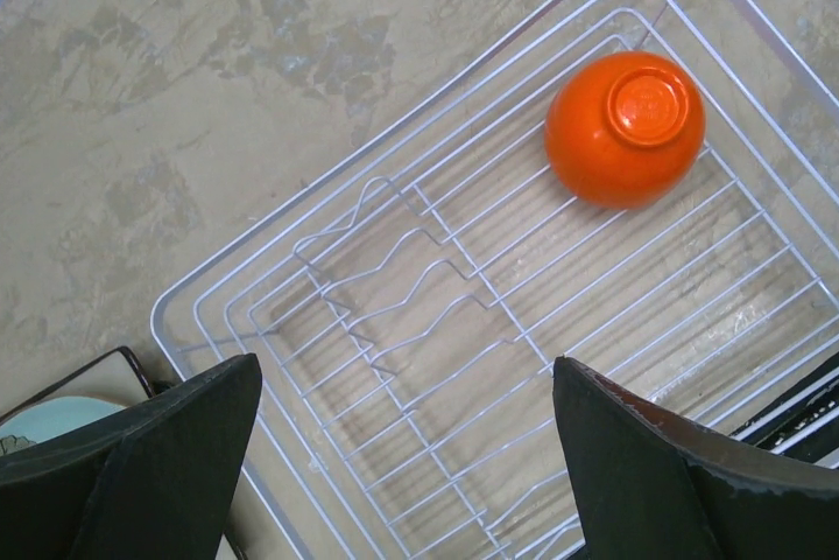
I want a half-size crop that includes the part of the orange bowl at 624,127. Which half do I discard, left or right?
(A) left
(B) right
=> A
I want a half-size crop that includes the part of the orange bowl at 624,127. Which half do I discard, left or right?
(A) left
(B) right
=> A
